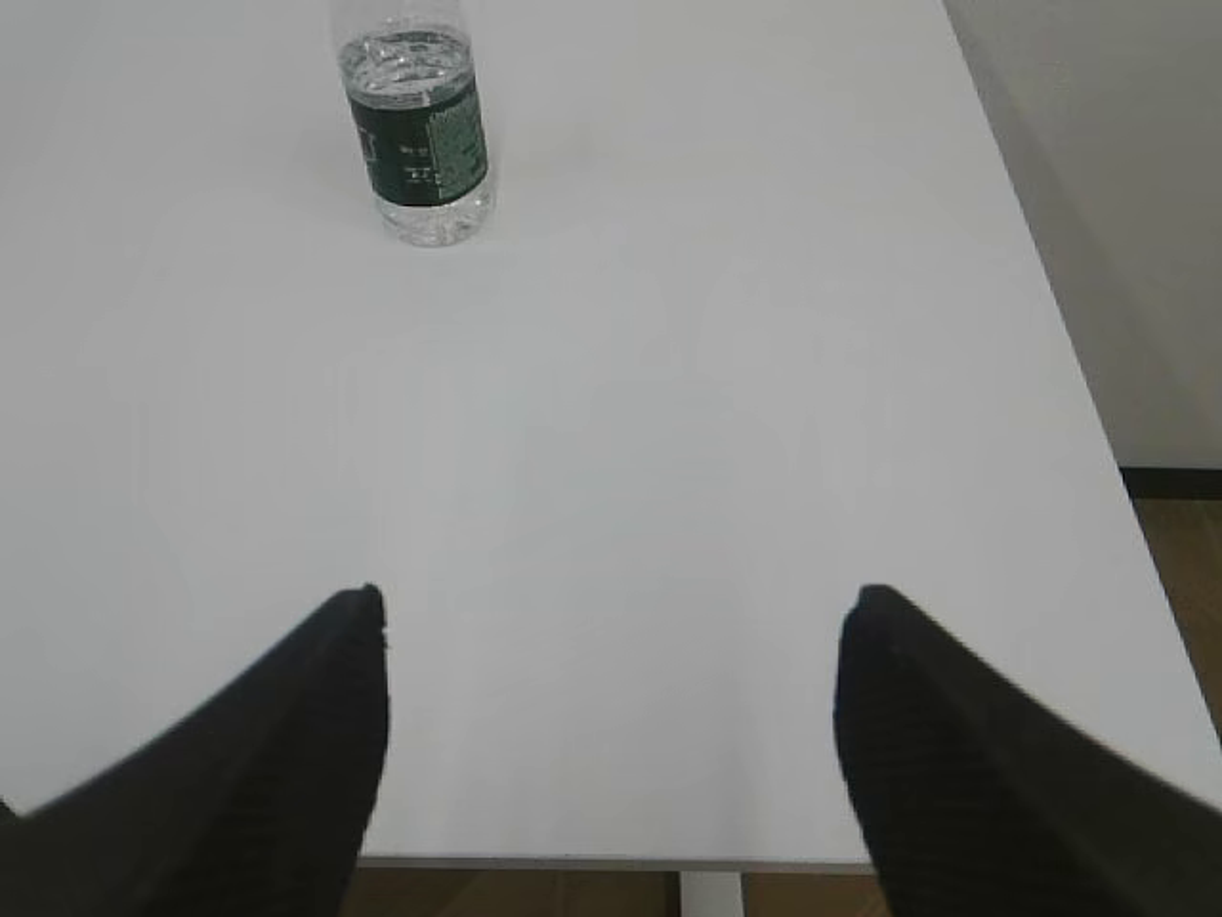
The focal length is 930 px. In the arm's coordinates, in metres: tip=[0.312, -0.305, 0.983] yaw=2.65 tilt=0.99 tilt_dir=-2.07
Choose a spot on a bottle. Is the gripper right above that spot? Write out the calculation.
Bottle: at (417, 132)
Going straight down, the gripper lands at: (584, 865)
Offset right in the picture ≈ -0.075 m
Offset up in the picture ≈ 0.290 m
Picture right, in the arm's axes = (cos(yaw), sin(yaw)) = (cos(2.65), sin(2.65)) = (-0.882, 0.472)
Picture up, in the arm's axes = (-sin(yaw), cos(yaw)) = (-0.472, -0.882)
Move = offset right × picture right + offset up × picture up = -0.075 × (-0.882, 0.472) + 0.290 × (-0.472, -0.882) = (-0.071, -0.291) m
Goal = tip + move = (0.312, -0.305) + (-0.071, -0.291) = (0.241, -0.596) m
Length of the move = √((-0.071)² + (-0.291)²) = 0.300 m
Lined up (within 0.02 m)? 0.300 ≥ 0.02, so no
